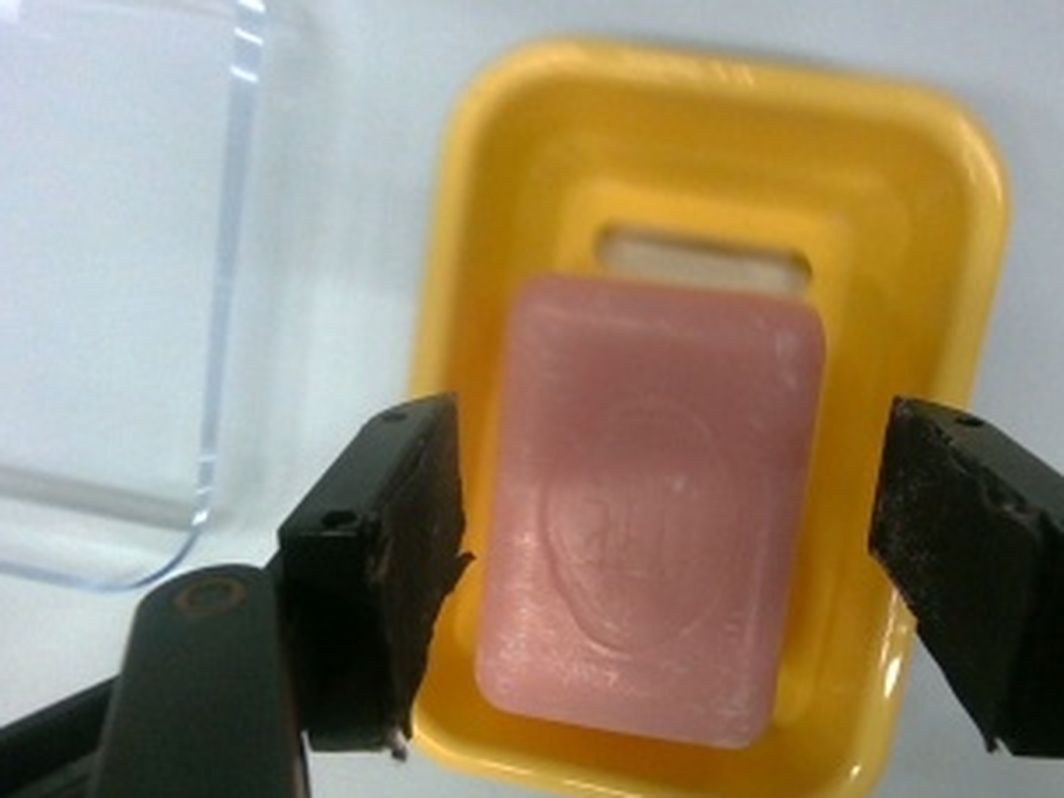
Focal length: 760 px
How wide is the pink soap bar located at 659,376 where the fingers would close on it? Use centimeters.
The pink soap bar located at 659,376: about 5.0 centimeters.
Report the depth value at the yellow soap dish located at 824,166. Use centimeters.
That's 13.4 centimeters.
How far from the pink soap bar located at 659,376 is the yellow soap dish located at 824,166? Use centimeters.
My estimate is 5.0 centimeters.
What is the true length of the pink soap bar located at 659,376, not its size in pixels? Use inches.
Roughly 3.0 inches at its longest.
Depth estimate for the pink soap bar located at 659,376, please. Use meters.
Its depth is about 0.121 meters.
